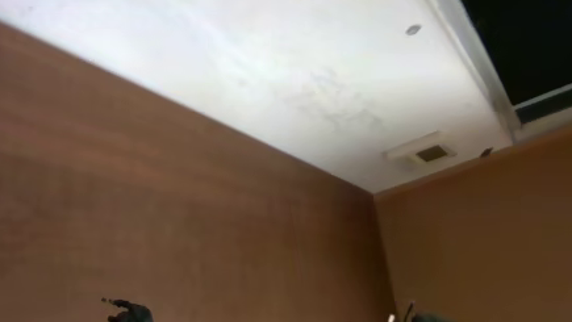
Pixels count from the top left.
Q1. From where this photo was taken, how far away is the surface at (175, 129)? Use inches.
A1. 24.4 inches.

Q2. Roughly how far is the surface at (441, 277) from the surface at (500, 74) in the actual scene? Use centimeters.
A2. 48.5 centimeters.

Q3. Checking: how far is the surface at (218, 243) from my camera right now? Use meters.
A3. 0.609 meters.

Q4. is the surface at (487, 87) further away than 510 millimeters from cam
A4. Yes.

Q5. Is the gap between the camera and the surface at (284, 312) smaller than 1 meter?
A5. Yes.

